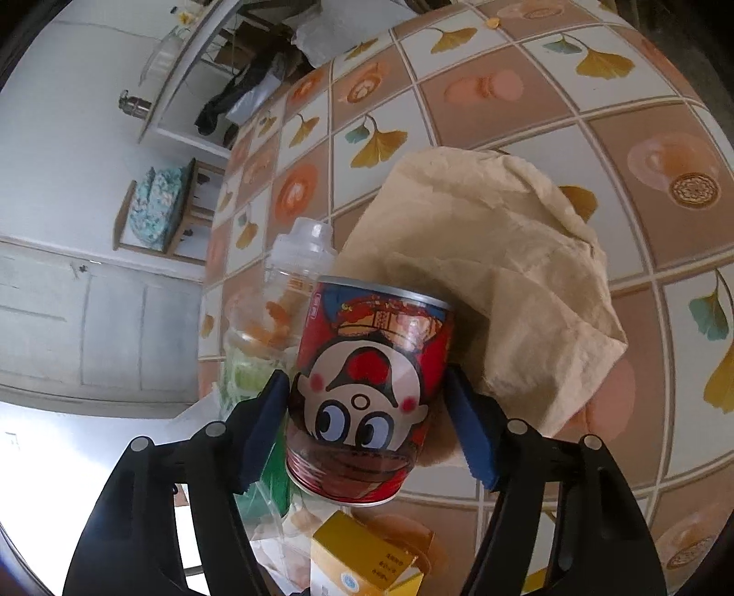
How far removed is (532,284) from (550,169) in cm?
8.5

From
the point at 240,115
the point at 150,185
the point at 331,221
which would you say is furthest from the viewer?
the point at 150,185

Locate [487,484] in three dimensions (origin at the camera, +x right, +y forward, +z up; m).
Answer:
(0.035, 0.062, -0.051)

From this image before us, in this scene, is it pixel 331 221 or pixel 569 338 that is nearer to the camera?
pixel 569 338

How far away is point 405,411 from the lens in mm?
94

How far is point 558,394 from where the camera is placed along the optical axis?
0.250 feet

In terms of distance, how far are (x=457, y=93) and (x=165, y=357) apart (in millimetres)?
1829

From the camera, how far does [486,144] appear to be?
139 millimetres

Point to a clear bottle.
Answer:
(280, 298)

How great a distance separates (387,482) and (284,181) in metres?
0.292

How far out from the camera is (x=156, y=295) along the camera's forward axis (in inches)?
54.00

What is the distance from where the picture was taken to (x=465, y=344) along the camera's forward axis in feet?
0.354

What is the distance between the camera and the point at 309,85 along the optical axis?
0.301m

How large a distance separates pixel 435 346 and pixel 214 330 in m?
0.314

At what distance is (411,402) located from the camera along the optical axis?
0.312 ft

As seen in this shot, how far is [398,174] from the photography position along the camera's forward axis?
0.141 metres

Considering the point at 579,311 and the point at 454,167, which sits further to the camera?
the point at 454,167

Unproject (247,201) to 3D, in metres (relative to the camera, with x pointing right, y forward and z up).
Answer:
(-0.153, 0.333, 0.134)

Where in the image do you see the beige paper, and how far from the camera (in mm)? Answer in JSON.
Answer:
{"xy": [505, 275], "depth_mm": 88}

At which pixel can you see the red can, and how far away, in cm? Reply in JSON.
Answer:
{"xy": [367, 390], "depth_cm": 8.9}
